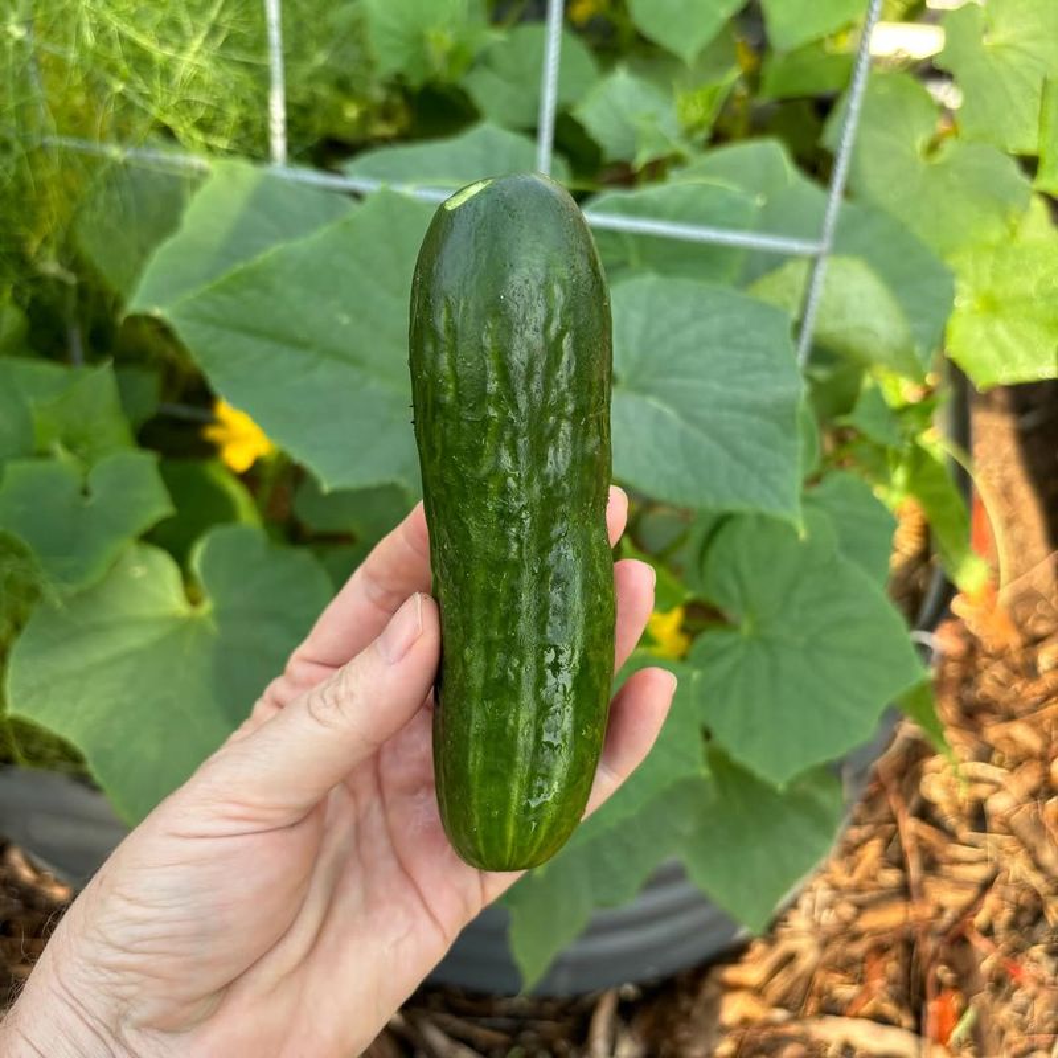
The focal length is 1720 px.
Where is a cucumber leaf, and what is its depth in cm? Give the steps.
Location: (311, 336)
Edges: (203, 193), (414, 492)
Size in the image = sqrt((414 - 203)^2 + (492 - 193)^2) = 366 px
Physical size ≈ 11.2 cm
Depth = focal length * physical size / size in the image = 1720 * 11.2 / 366 = 52.6 cm
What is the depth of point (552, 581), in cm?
42.6
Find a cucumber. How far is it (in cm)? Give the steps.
Location: (515, 513)
Edges: (509, 180), (520, 868)
Size in the image = sqrt((520 - 509)^2 + (868 - 180)^2) = 688 px
Physical size ≈ 17.0 cm
Depth = focal length * physical size / size in the image = 1720 * 17.0 / 688 = 42.5 cm
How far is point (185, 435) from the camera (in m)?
0.678
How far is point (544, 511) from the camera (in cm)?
42.2
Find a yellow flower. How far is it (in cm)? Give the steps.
Location: (237, 437)
Edges: (213, 407), (255, 462)
Size in the image = sqrt((255 - 213)^2 + (462 - 407)^2) = 69 px
Physical size ≈ 2.4 cm
Depth = focal length * physical size / size in the image = 1720 * 2.4 / 69 = 59.8 cm
